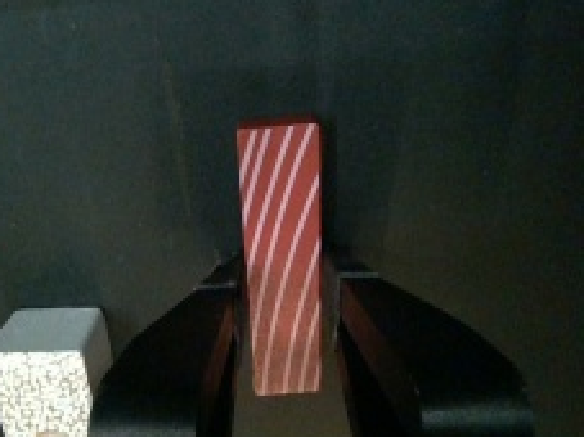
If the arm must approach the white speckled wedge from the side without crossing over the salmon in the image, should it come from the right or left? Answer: left
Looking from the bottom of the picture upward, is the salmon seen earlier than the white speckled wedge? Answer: no
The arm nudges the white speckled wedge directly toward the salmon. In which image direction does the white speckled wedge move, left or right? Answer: right
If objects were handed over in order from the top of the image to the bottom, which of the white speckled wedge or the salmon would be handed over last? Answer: the white speckled wedge
